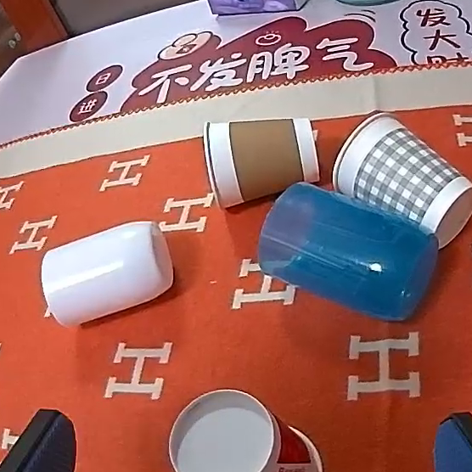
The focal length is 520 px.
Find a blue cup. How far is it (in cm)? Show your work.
Pixel: (356, 255)
Opposite edges: (265, 219), (429, 283)
Size in the image = √((429 - 265)² + (283 - 219)²) = 176 px
Real size ≈ 11.3 cm
Depth = focal length × real size / size in the image = 520 × 11.3 / 176 = 33.4 cm
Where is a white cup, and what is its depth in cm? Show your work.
Pixel: (111, 271)
Opposite edges: (94, 234), (119, 311)
Size in the image = √((119 - 94)² + (311 - 234)²) = 81 px
Real size ≈ 6.2 cm
Depth = focal length × real size / size in the image = 520 × 6.2 / 81 = 39.8 cm
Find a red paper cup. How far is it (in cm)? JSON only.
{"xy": [257, 470], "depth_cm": 22.9}
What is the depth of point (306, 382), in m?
0.333
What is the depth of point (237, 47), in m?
0.625
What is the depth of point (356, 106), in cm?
48.4
